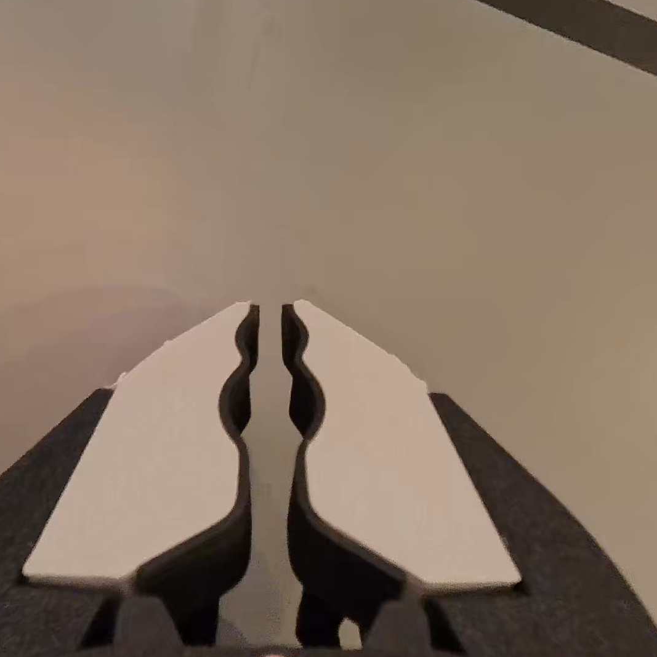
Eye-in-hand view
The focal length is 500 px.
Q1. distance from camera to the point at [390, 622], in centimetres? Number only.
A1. 5.8

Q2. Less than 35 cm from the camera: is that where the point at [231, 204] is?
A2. yes

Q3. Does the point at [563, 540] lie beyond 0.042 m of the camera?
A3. yes

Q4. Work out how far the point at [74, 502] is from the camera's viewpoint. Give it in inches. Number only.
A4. 2.6

